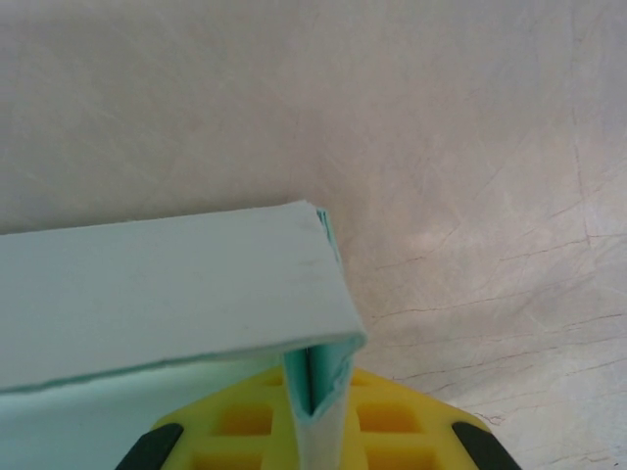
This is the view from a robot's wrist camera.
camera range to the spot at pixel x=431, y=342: 11.0 centimetres.
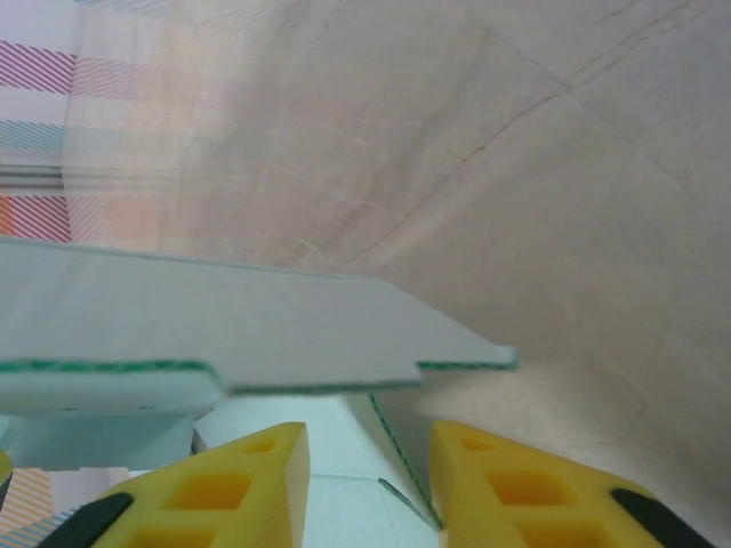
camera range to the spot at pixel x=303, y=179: 17.2 centimetres.
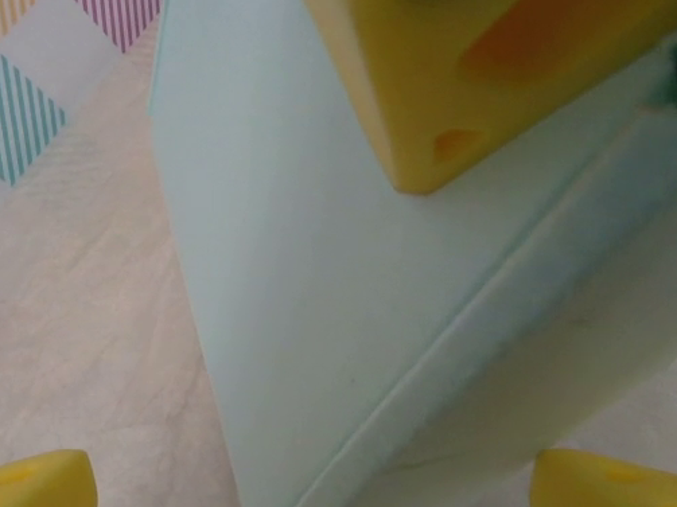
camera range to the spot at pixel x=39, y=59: 47.4 centimetres.
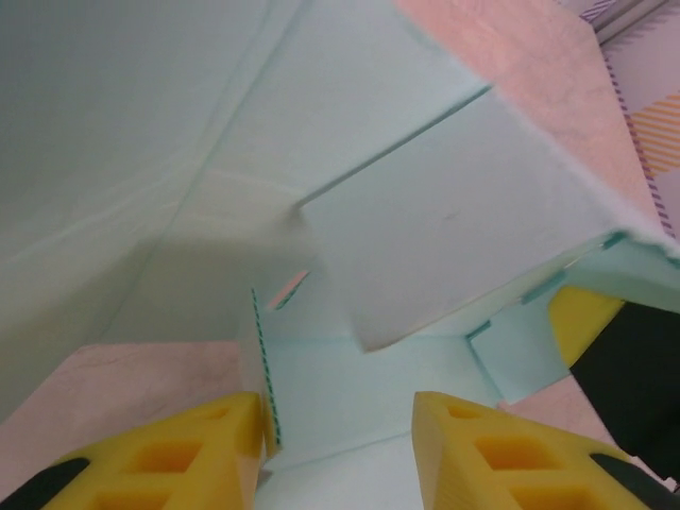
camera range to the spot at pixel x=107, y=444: 6.8 centimetres.
